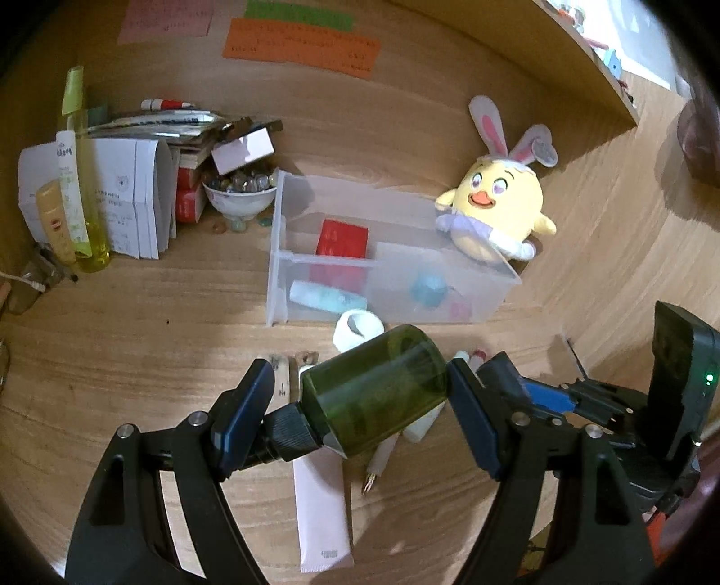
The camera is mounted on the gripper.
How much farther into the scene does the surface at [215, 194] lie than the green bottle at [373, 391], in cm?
18.6
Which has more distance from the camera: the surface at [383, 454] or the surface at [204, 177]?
surface at [204, 177]
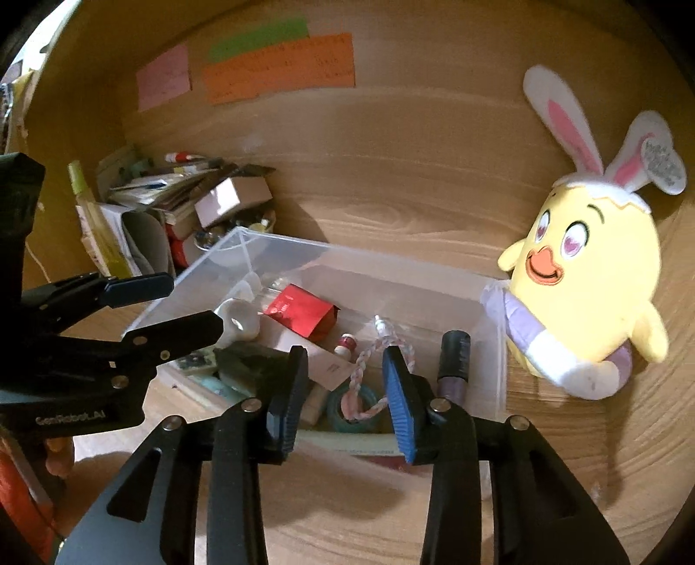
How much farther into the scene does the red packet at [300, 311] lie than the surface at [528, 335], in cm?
8.9
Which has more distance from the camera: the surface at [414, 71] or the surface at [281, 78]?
surface at [281, 78]
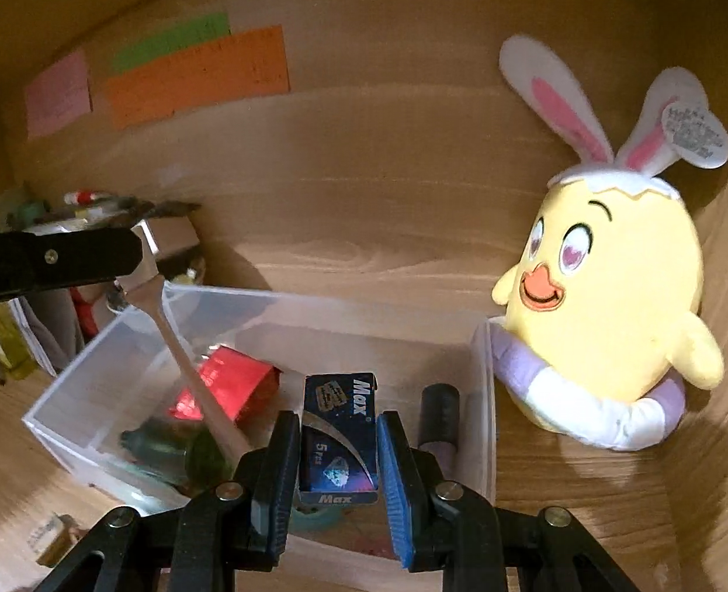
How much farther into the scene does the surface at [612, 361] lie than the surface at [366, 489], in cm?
5.2
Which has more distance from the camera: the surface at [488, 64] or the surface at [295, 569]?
surface at [488, 64]
